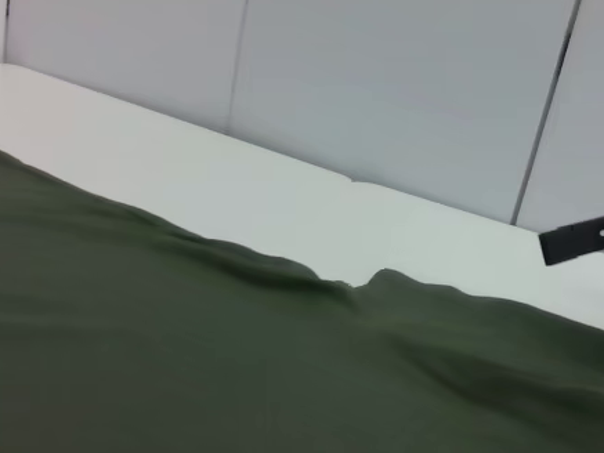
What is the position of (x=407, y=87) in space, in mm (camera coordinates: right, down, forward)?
(117, -155, 949)

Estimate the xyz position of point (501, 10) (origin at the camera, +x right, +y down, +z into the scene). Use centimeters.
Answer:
(20.4, -22.3, 88.5)

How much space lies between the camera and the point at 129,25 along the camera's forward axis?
3.639 feet

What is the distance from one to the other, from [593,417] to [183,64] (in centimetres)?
74.4

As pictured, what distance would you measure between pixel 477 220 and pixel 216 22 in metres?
0.406

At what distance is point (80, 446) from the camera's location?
0.383 m

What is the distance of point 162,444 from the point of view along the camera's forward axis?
398 millimetres

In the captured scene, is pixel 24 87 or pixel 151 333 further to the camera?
pixel 24 87

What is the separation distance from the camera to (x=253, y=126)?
3.458ft

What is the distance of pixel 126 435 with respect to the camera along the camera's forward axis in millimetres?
399

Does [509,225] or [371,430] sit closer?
[371,430]

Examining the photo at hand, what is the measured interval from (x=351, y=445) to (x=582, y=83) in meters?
0.565

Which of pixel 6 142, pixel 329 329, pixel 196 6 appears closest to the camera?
pixel 329 329

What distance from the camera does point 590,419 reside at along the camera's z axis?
49.3 cm

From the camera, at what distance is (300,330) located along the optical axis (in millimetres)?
543

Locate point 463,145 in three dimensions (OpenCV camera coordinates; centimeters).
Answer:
(17.7, -8.9, 93.1)

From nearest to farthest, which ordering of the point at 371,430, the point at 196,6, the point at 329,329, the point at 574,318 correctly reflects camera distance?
the point at 371,430
the point at 329,329
the point at 574,318
the point at 196,6

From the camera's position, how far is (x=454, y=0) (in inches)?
35.63

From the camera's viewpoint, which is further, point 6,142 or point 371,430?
point 6,142

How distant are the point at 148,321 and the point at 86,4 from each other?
0.735 m

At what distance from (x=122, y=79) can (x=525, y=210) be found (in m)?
0.559

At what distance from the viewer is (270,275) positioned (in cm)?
61.2

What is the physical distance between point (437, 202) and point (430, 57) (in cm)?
16.0
